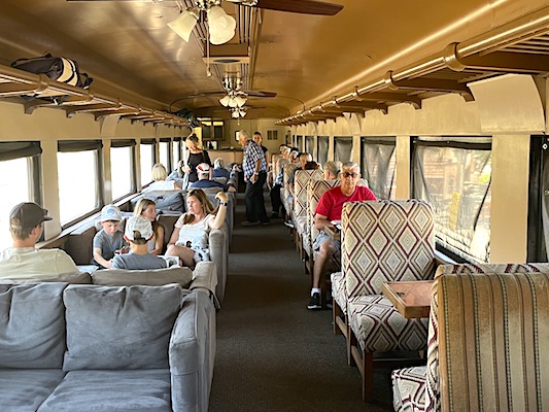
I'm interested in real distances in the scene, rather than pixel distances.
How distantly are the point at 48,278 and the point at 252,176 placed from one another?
779 centimetres

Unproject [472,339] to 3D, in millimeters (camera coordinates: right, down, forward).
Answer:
(774, 523, 2387)

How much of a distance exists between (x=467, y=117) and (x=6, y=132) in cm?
368

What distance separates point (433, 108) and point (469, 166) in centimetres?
83

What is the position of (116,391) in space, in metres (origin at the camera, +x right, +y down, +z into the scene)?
(-0.79, 0.94, 3.00)

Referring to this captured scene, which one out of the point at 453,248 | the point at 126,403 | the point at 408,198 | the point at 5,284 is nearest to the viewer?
the point at 126,403

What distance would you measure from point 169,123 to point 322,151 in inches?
140

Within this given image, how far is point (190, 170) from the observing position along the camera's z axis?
35.7 ft

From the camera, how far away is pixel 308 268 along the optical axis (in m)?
7.34

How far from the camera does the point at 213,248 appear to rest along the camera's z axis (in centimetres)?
582

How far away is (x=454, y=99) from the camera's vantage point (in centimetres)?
490

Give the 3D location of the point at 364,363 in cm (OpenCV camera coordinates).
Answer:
(59, 103, 397)

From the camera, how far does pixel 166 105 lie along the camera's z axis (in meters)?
14.1

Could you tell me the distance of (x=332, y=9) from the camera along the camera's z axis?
320cm

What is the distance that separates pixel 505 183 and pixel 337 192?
98.5 inches

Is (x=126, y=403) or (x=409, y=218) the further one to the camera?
(x=409, y=218)

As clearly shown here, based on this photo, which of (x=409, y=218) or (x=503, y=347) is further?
(x=409, y=218)

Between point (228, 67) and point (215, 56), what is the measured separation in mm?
2148

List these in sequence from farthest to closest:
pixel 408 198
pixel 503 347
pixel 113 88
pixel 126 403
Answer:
pixel 113 88
pixel 408 198
pixel 126 403
pixel 503 347

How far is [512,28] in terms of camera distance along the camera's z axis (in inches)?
83.5

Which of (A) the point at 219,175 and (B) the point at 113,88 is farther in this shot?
(A) the point at 219,175

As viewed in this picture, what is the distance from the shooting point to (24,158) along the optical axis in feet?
18.2

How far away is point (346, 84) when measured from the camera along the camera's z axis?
955 cm
